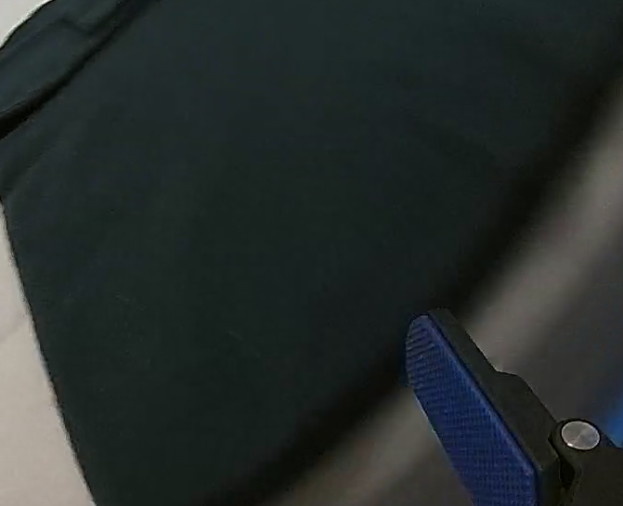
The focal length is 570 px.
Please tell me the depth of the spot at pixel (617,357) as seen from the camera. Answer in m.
It's about 0.170 m away.

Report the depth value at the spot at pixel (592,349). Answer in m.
I'd estimate 0.175 m.

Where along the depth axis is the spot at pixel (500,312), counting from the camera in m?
Estimated at 0.195 m.

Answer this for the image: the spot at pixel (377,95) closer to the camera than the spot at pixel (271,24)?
yes

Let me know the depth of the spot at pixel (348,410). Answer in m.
Somewhere near 0.192 m.

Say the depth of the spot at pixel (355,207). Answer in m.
It's 0.229 m away.

